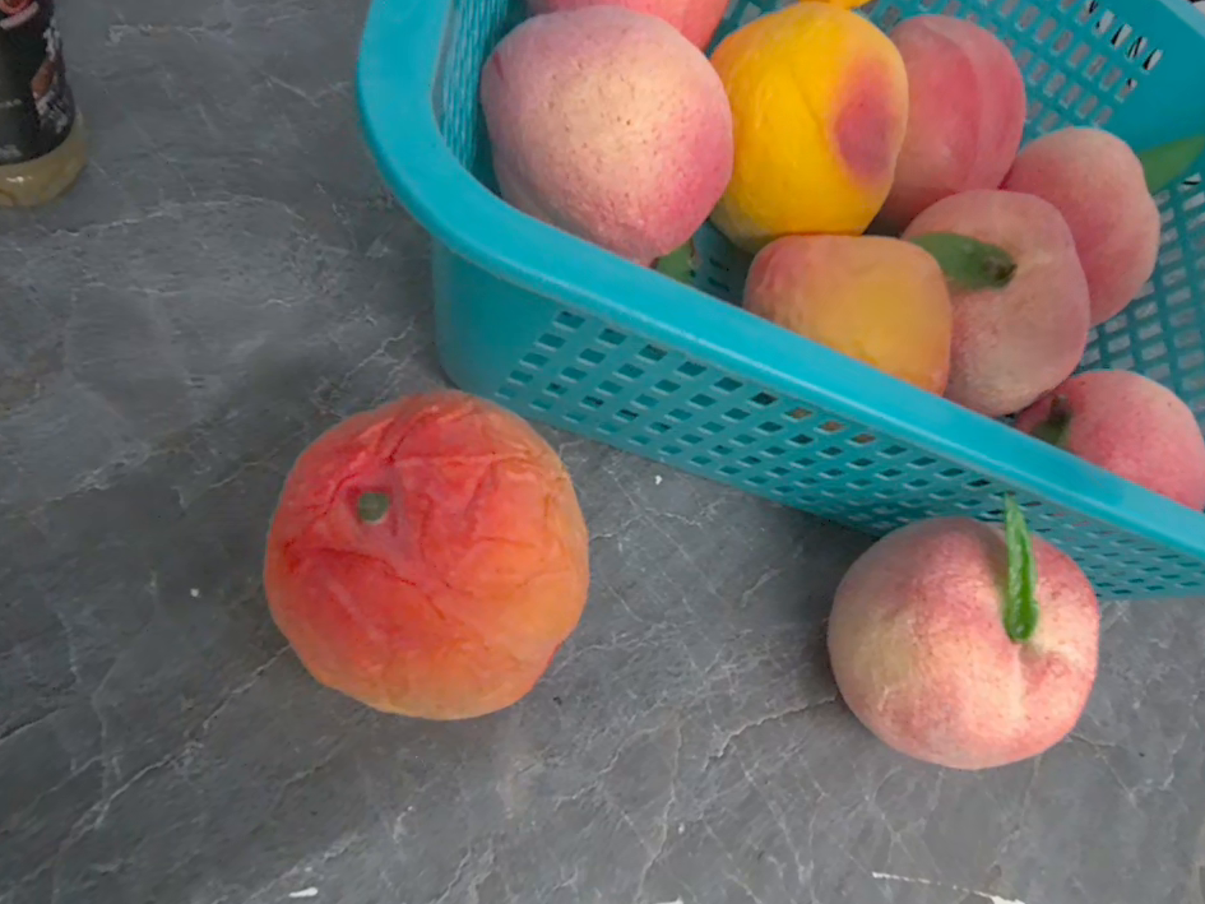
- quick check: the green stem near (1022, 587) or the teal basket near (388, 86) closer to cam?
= teal basket
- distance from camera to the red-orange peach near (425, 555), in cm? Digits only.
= 17.2
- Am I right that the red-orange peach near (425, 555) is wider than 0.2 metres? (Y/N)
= N
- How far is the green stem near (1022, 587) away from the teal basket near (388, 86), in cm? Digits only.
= 19.9
